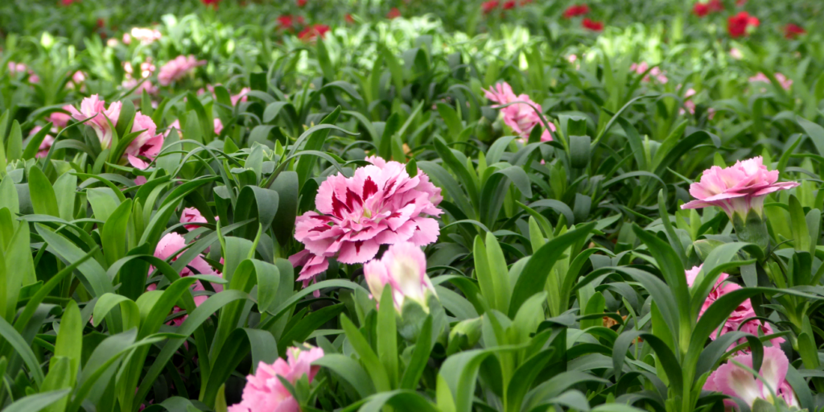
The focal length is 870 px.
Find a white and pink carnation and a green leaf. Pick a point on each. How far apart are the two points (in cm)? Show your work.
White and pink carnation: at (367, 216), depth ≈ 32.7 cm
Green leaf: at (544, 265), depth ≈ 27.8 cm
Difference across the image ≈ 6.1 cm
Depth difference = 32.7 - 27.8 = 4.9 cm
Total distance = √(difference across the image² + depth difference²) = √(6.1² + 4.9²) = 7.8 cm
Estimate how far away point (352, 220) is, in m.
0.324
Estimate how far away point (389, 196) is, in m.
0.328
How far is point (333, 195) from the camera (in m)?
0.331
